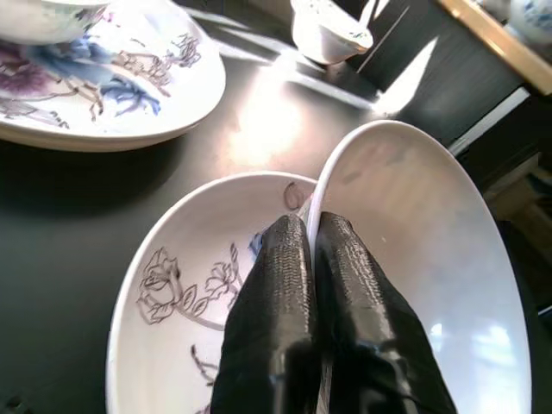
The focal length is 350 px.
the spot at pixel (121, 97) camera depth:
23.3 centimeters.
the spot at pixel (168, 131) to the spot at pixel (126, 397) straight line:
12.8 centimeters.
the spot at pixel (412, 216) z-depth:
16.9 centimeters.
distance from camera to the spot at pixel (65, 338):
14.0 centimeters.
the spot at pixel (168, 131) depth from viewpoint:
19.0 centimeters.
the spot at pixel (412, 216) → the spot at pixel (65, 338) length:
16.2 centimeters.
